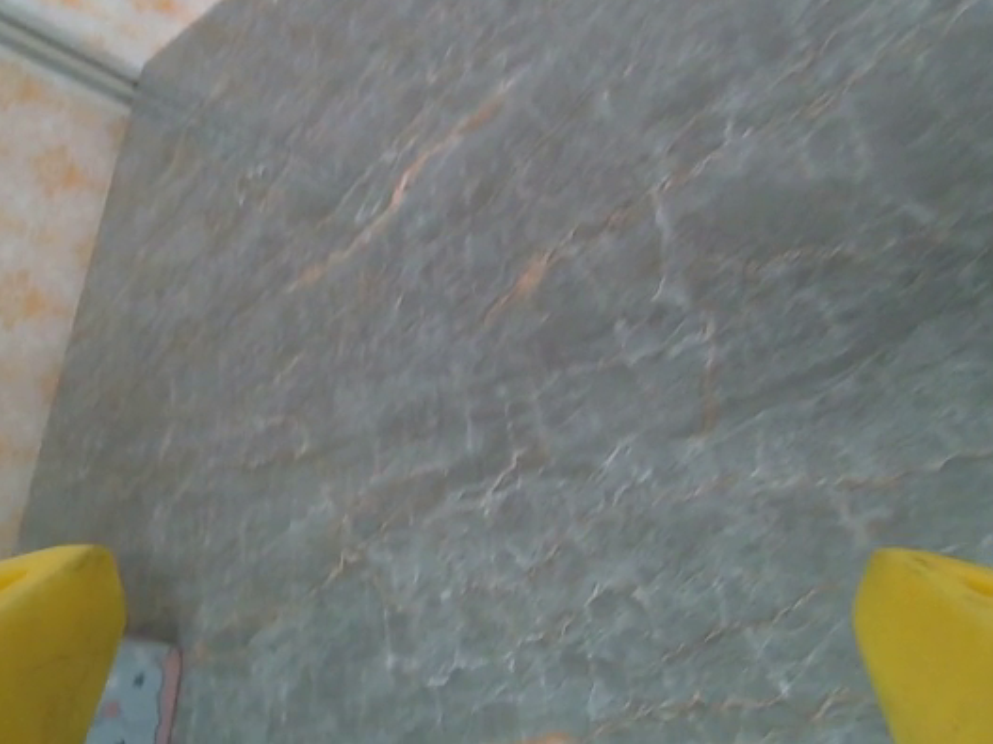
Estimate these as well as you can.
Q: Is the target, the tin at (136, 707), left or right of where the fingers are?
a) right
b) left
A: b) left
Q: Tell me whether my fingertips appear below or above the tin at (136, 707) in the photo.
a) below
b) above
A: b) above
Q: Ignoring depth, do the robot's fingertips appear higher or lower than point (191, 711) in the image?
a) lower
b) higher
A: b) higher
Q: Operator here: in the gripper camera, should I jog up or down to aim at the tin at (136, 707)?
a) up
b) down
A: b) down
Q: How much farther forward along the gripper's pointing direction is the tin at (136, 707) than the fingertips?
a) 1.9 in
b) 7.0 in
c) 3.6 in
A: b) 7.0 in
